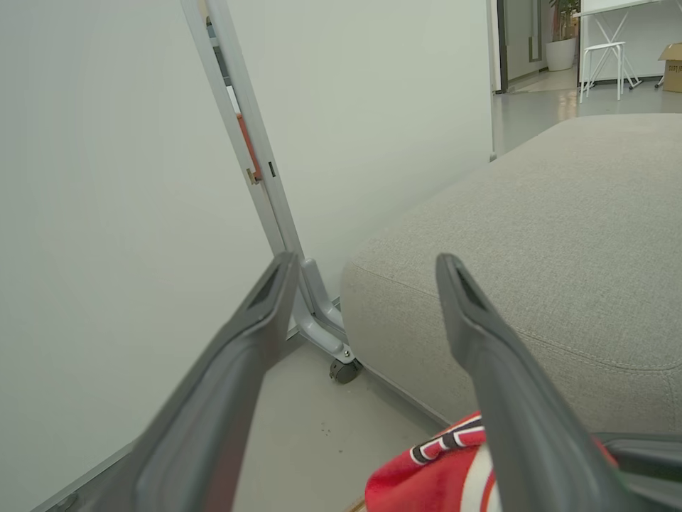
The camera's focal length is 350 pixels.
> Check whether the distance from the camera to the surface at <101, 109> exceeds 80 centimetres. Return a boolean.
false
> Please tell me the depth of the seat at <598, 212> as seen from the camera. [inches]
20.4 inches
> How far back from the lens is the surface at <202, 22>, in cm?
63.3 centimetres
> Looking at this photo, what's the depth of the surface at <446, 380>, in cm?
50.5 centimetres
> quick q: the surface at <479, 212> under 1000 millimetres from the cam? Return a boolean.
true
